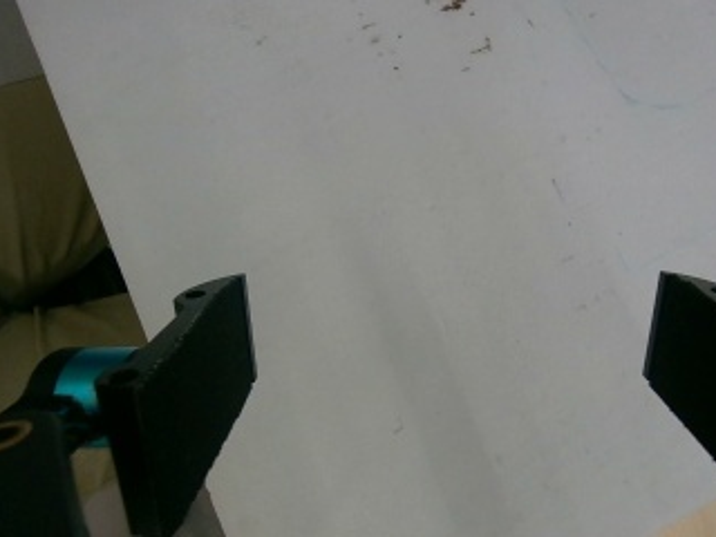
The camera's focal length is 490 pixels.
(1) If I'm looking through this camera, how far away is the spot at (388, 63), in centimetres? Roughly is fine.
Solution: About 29 cm.
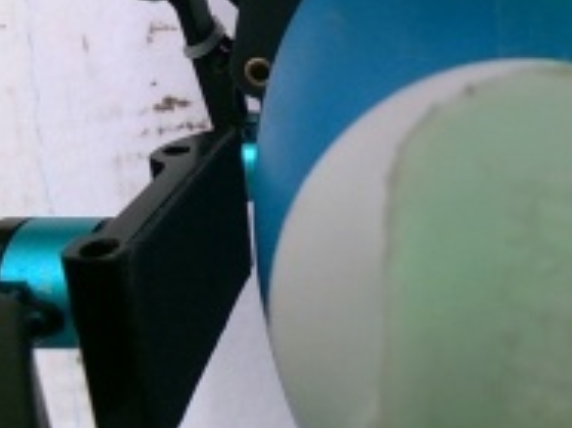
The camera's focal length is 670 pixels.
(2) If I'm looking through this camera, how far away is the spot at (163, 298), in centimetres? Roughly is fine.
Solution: About 8 cm.
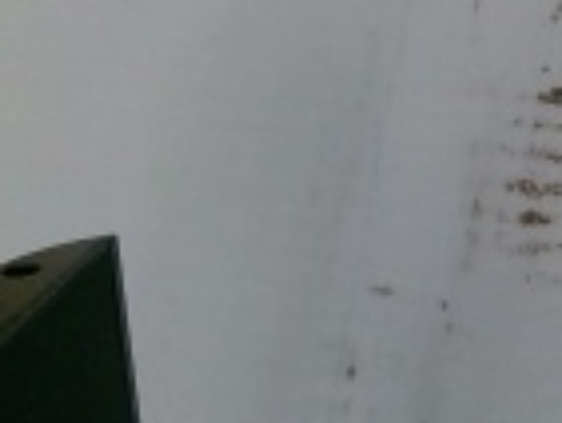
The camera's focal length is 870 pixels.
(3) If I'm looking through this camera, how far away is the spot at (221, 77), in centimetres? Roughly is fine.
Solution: About 34 cm.
